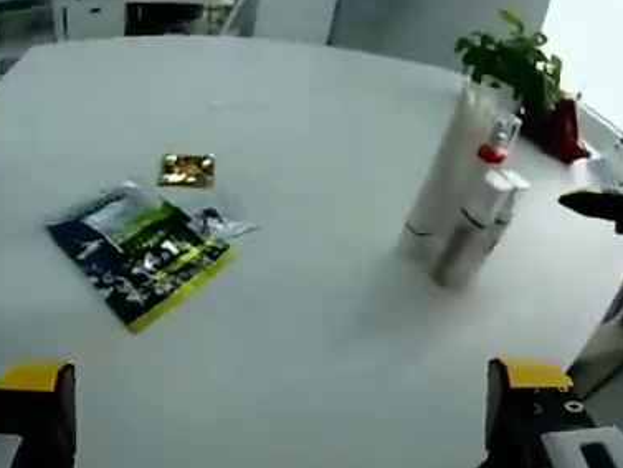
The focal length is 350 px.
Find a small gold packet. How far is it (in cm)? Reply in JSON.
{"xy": [179, 169], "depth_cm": 40.3}
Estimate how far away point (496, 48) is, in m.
0.820
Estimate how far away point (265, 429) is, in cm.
19.2
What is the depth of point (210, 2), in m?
2.189
